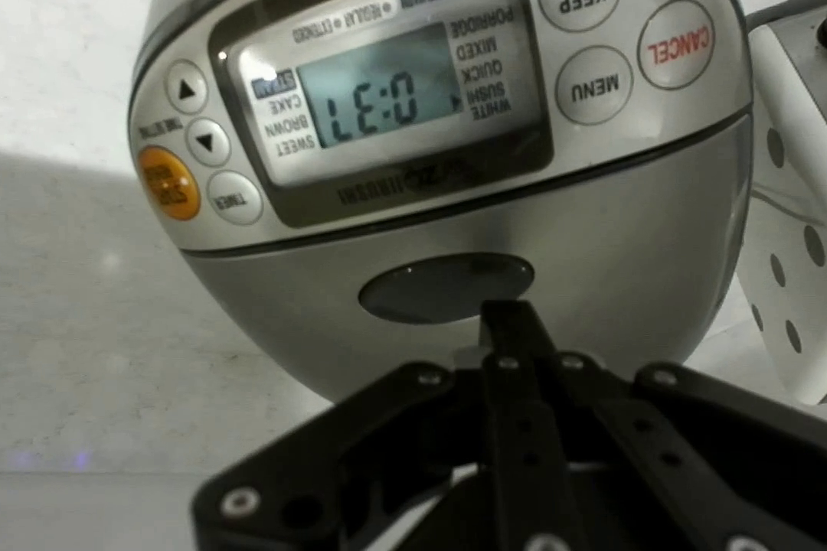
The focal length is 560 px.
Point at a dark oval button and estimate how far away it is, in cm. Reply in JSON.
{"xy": [446, 287], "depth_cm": 18.9}
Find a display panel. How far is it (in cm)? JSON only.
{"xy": [384, 88], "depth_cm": 15.6}
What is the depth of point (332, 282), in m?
0.191
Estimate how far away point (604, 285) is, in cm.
19.4
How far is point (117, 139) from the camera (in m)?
0.390
